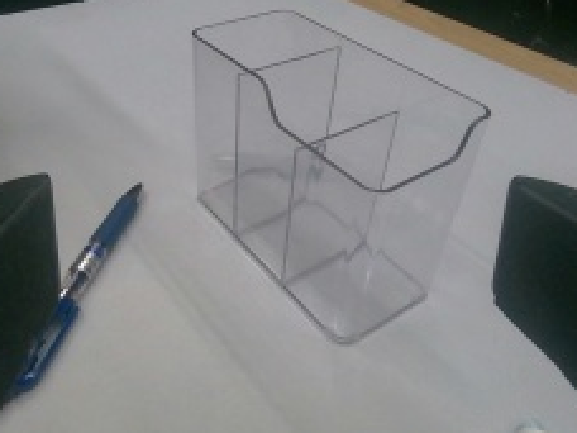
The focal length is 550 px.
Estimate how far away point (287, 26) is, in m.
0.286
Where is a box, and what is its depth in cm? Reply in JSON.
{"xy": [340, 138], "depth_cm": 23.1}
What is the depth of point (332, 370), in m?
0.230
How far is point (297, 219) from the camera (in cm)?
23.4
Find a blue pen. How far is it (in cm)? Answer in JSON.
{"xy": [105, 236], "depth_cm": 28.0}
